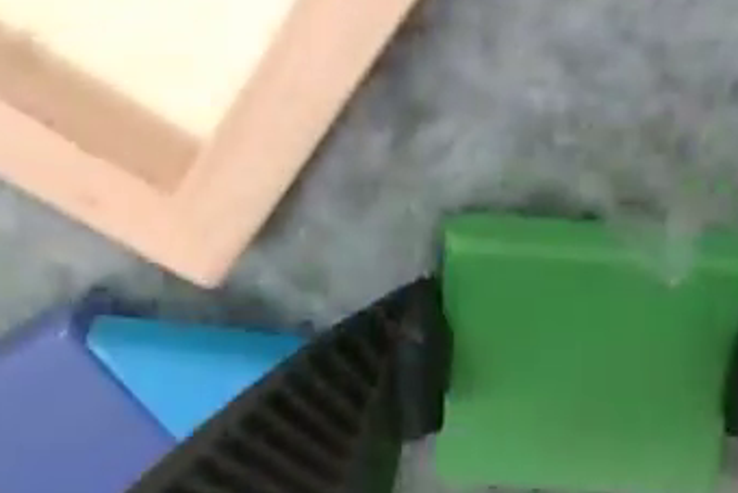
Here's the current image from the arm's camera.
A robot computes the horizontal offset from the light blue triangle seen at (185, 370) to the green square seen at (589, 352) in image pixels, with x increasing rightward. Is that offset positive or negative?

Positive.

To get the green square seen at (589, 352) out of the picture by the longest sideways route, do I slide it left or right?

Left.

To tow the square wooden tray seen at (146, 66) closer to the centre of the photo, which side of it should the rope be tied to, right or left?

Right.

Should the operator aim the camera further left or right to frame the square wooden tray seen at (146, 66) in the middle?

Left.

